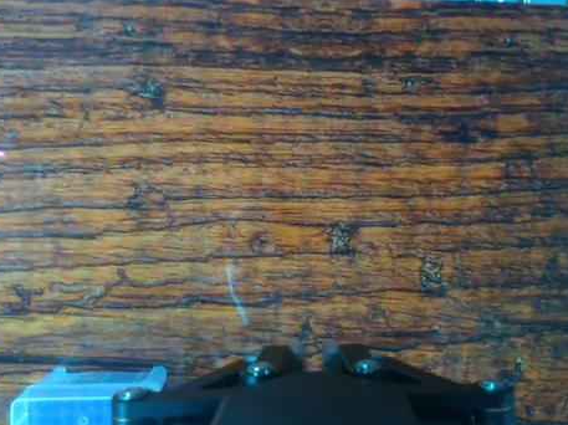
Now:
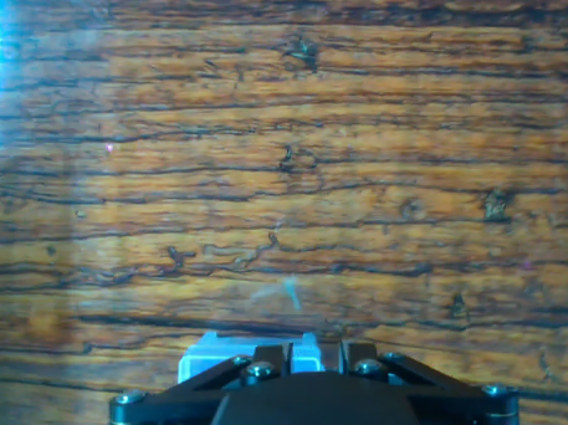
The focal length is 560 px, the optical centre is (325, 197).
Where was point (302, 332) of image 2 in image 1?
[153, 365]
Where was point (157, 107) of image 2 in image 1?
[1, 146]
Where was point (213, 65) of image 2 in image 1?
[58, 104]
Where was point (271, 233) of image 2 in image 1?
[120, 269]
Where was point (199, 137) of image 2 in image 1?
[44, 176]
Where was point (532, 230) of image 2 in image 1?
[375, 260]
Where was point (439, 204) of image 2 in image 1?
[287, 238]
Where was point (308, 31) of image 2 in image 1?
[155, 72]
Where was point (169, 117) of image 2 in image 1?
[14, 156]
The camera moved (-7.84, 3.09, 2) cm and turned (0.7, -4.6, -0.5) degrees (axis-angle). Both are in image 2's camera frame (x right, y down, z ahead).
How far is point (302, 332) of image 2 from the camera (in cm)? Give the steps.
Same point in image 1: (153, 365)
Lens distortion: small
Without the rotation = (153, 365) rotated by (-0.7, 4.6, 0.5) degrees = (199, 368)
Parallax in x = 199 − 302 = -103 px
Pixels from centre = 199 − 325 = -126 px
Depth = (focal length × move right − pixels from centre × move ahead) / parallax = (560 × (-7.84) − (-126) × 2) / (-103) = (-4390.4 − (-252)) / (-103) = -4138.4 / (-103) = 40.2 cm
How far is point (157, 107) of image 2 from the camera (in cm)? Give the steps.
Same point in image 1: (1, 146)
Lens distortion: small
Without the rotation = (1, 146) rotated by (-0.7, 4.6, 0.5) degrees = (59, 152)
Parallax in x = 59 − 157 = -98 px
Pixels from centre = 59 − 325 = -266 px
Depth = (focal length × move right − pixels from centre × move ahead) / parallax = (560 × (-7.84) − (-266) × 2) / (-98) = (-4390.4 − (-532)) / (-98) = -3858.4 / (-98) = 39.4 cm
